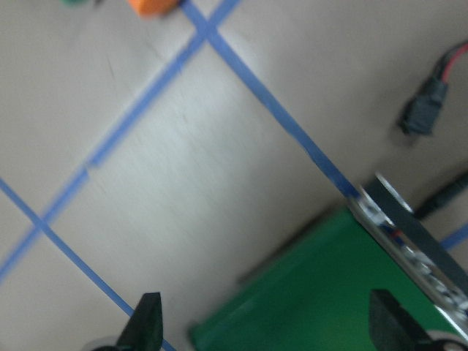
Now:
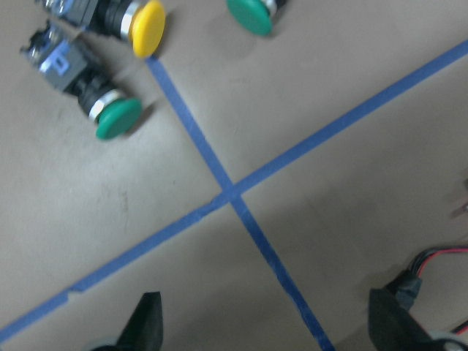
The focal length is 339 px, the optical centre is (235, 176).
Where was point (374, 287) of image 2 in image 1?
[388, 107]
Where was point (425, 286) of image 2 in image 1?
[457, 97]
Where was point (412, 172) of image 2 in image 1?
out of view
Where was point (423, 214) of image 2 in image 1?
out of view
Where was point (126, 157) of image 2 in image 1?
out of view
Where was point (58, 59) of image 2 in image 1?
out of view
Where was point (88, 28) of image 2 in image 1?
out of view
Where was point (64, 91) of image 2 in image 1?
out of view
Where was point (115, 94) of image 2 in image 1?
out of view
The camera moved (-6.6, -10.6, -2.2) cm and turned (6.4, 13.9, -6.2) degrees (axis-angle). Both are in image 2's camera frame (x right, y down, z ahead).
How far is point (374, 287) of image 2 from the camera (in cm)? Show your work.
Same point in image 1: (388, 107)
Lens distortion: small
Corrected for the turn = (388, 107) rotated by (-6.4, -13.9, 6.2) degrees = (300, 161)
Parallax in y = 161 − 287 = -126 px
Pixels from centre = 161 − 176 = -15 px
Depth = (focal length × move down − pixels from centre × move ahead) ÷ parallax = (339 × (-10.6) − (-15) × (-2.2)) ÷ (-126) = (-3593.4 − 33) ÷ (-126) = -3626.4 ÷ (-126) = 28.8 cm
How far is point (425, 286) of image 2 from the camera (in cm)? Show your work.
Same point in image 1: (457, 97)
Lens distortion: small
Corrected for the turn = (457, 97) rotated by (-6.4, -13.9, 6.2) degrees = (356, 160)
Parallax in y = 160 − 286 = -126 px
Pixels from centre = 160 − 176 = -16 px
Depth = (focal length × move down − pixels from centre × move ahead) ÷ parallax = (339 × (-10.6) − (-16) × (-2.2)) ÷ (-126) = (-3593.4 − 35.2) ÷ (-126) = -3628.6 ÷ (-126) = 28.8 cm
